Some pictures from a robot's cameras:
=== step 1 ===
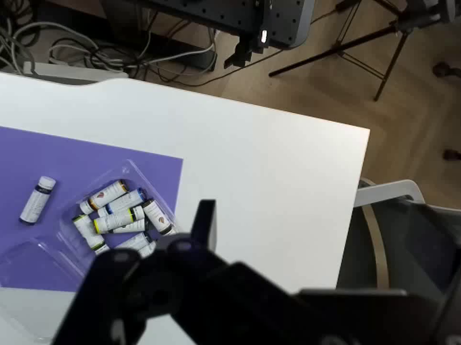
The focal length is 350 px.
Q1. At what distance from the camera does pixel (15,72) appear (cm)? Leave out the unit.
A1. 113.6

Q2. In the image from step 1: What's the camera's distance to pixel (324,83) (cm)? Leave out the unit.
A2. 151.2

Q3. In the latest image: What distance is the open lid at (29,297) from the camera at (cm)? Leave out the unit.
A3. 60.3

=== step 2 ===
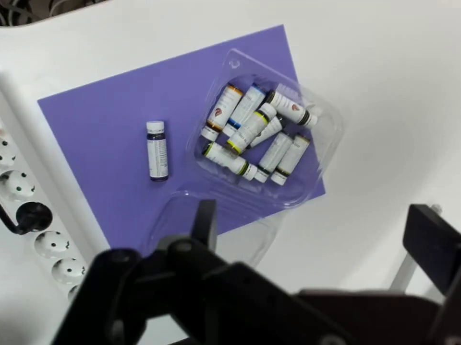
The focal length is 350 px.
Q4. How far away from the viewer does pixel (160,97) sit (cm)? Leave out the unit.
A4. 46.2

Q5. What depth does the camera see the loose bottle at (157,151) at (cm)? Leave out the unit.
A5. 45.5

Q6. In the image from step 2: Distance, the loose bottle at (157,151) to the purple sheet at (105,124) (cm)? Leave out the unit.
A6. 7.5

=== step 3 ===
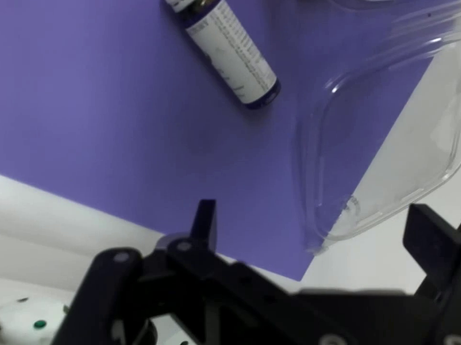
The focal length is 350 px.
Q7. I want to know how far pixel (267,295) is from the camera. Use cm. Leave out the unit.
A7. 8.6

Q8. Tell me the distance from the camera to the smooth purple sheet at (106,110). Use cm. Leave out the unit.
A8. 18.3

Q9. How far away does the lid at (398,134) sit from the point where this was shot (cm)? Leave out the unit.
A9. 27.5

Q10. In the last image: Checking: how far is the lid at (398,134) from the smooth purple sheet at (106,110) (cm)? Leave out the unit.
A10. 21.8

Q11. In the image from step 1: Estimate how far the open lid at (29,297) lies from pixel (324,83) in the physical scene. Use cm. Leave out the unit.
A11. 131.4

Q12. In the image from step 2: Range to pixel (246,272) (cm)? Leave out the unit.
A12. 9.5

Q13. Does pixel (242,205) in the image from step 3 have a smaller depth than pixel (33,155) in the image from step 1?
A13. yes

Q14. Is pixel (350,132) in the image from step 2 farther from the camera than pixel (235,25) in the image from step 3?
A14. yes

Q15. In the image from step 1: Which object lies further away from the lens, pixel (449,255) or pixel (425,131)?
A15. pixel (425,131)

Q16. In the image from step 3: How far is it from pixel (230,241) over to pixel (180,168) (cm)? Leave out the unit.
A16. 6.5

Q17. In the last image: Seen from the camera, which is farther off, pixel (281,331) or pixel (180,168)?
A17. pixel (180,168)

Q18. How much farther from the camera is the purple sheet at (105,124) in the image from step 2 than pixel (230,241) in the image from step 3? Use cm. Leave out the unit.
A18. 22.1

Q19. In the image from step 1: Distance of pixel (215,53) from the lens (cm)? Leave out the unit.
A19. 137.9

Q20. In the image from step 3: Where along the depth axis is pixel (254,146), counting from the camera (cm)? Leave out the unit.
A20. 22.4

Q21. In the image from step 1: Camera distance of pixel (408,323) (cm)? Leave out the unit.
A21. 8.4

